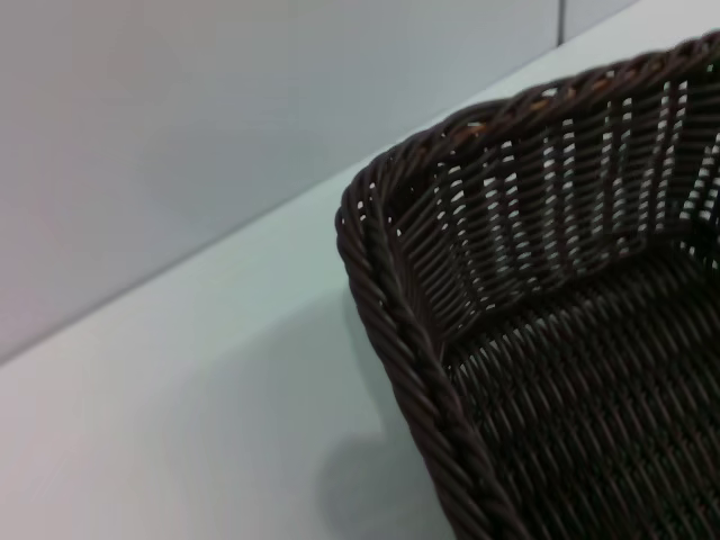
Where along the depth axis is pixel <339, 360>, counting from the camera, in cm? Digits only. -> 41.8
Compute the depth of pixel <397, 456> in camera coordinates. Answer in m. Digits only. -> 0.379
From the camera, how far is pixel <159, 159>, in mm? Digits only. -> 411
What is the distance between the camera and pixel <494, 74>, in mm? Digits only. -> 520
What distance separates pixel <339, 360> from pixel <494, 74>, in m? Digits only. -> 0.255
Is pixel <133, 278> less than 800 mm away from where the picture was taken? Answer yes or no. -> Yes
